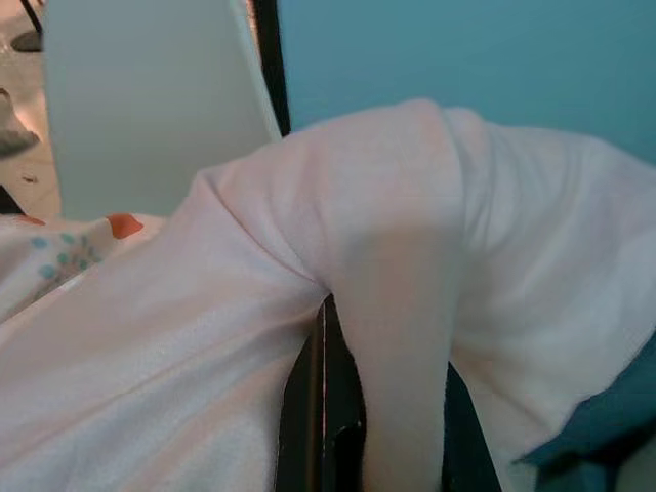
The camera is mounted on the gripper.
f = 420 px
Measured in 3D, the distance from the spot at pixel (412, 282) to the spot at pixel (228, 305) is 2 inches.
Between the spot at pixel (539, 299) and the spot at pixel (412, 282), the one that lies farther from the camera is the spot at pixel (539, 299).
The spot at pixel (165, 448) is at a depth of 3 inches.
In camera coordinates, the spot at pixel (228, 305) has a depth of 4 inches.
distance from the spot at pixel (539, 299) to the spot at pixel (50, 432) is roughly 5 inches
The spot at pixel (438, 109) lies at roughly 4 inches from the camera.
